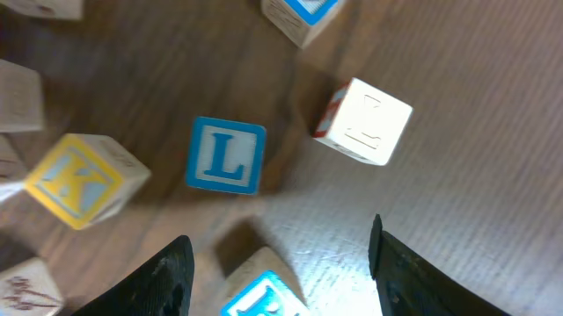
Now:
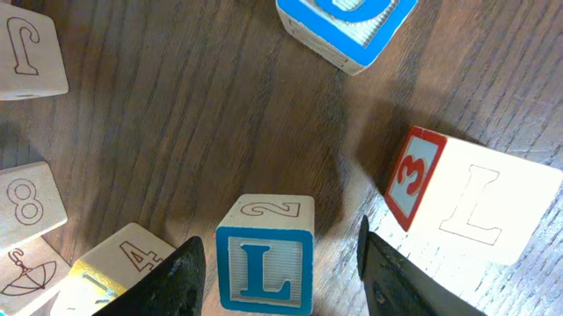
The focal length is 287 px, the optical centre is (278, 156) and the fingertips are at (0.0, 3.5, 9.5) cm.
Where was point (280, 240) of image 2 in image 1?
[241, 131]
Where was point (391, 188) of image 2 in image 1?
[318, 127]
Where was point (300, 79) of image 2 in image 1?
[266, 46]
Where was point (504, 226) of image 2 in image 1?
[382, 136]
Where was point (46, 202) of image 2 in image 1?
[32, 104]
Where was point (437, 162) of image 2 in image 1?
[346, 92]
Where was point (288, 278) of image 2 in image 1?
[242, 163]
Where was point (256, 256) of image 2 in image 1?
[221, 143]
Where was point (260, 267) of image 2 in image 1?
[223, 151]
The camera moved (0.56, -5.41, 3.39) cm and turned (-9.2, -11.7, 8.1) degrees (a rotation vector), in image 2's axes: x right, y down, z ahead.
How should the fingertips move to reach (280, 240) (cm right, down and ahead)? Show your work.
In image 1: (241, 131)
Lens distortion: small
With the camera's turn undone = (241, 131) rotated by (9.2, 11.7, -8.1) degrees = (293, 85)
Shift in y = 85 - 240 = -155 px
Pixels from centre = 85 - 156 = -71 px
Depth = (focal length · move down - pixels from centre · move ahead) / shift = (287 · (-5.41) - (-71) · 3.39) / (-155) = (-1552.67 - (-240.69)) / (-155) = -1311.98 / (-155) = 8.5 cm
Right of the camera = (x - centre x) · depth / focal length = (280 - 278) · 8.5 / 287 = 0.1 cm
Down from the camera = (y - centre y) · depth / focal length = (240 - 156) · 8.5 / 287 = 2.5 cm
Offset = (right, down, depth) - fingertips = (0.1, 2.5, 8.5) - (0.0, 3.5, 9.5) = (0.1, -1.0, -1.0) cm
Between the fingers? maybe
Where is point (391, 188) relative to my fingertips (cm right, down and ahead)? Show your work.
In image 1: (318, 127)
Lens distortion: small
With the camera's turn undone = (318, 127) rotated by (9.2, 11.7, -8.1) degrees = (374, 66)
Shift in y = 66 - 188 = -122 px
Pixels from centre = 66 - 156 = -90 px
Depth = (focal length · move down - pixels from centre · move ahead) / shift = (287 · (-5.41) - (-90) · 3.39) / (-122) = (-1552.67 - (-305.1)) / (-122) = -1247.57 / (-122) = 10.2 cm
Right of the camera = (x - centre x) · depth / focal length = (391 - 278) · 10.2 / 287 = 4.0 cm
Down from the camera = (y - centre y) · depth / focal length = (188 - 156) · 10.2 / 287 = 1.1 cm
Offset = (right, down, depth) - fingertips = (4.0, 1.1, 10.2) - (0.0, 3.5, 9.5) = (4.0, -2.4, 0.7) cm
Between the fingers? no
